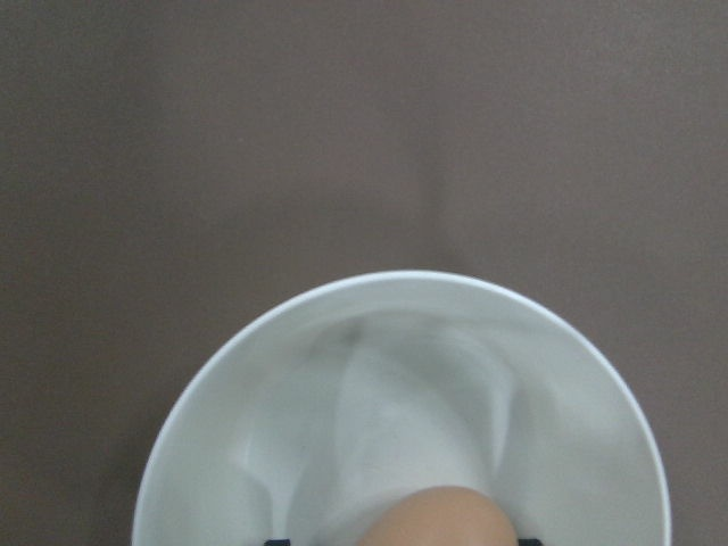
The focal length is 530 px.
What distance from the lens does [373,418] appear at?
0.157 metres

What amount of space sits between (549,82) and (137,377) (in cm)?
15.6

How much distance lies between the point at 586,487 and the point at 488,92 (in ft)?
0.391

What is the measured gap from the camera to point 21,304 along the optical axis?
15.5cm

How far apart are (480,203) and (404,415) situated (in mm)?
69

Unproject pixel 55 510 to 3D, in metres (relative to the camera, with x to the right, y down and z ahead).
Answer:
(-0.091, 0.069, 0.155)

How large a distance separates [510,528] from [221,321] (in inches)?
4.06

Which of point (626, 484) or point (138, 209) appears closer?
point (626, 484)

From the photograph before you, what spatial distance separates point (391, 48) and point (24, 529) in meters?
0.182

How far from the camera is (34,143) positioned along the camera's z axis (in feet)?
0.512

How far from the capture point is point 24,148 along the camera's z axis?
15.6cm

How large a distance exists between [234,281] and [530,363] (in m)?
0.089

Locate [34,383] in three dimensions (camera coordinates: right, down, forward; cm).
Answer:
(-9.7, 3.2, 15.5)

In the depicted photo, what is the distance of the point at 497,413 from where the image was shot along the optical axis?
0.156m

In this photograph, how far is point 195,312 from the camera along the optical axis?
0.159 metres

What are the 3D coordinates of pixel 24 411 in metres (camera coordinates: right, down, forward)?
(-0.100, 0.040, 0.155)

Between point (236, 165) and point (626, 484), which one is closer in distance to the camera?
point (626, 484)

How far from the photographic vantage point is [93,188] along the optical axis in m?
0.157

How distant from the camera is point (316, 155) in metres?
0.162

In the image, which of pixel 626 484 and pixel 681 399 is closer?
pixel 626 484

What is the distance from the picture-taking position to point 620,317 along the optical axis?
169mm
